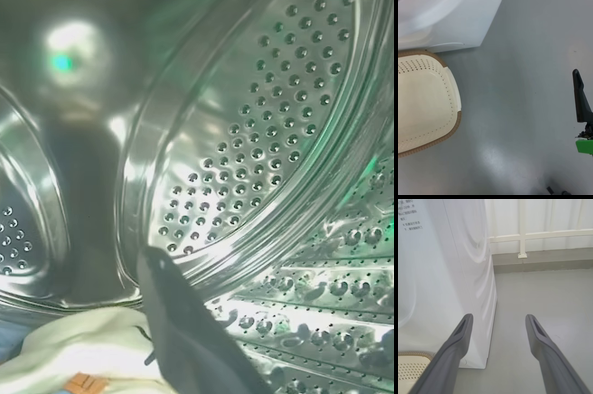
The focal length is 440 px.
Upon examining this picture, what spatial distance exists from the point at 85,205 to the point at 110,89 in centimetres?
10.3

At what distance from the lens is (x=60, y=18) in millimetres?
335

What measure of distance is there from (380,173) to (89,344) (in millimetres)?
274

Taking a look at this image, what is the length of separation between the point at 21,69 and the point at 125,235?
168 mm

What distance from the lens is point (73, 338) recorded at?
0.213 meters

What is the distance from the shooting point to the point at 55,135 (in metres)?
0.365

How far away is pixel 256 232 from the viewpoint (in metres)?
0.426

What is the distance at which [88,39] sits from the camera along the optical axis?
0.347m

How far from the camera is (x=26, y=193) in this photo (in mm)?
378

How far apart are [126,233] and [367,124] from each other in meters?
0.208

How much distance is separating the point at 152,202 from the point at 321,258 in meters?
0.141

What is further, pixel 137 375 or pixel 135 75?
pixel 135 75

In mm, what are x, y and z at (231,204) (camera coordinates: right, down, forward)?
(29, 7, 416)

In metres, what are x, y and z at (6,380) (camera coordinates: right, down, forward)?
(-0.079, 0.081, 0.175)

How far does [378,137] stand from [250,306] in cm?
16.6

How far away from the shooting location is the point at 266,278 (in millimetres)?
416

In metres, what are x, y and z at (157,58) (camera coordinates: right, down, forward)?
(-0.031, -0.112, 0.367)

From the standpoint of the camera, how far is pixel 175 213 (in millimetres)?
404

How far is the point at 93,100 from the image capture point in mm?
362
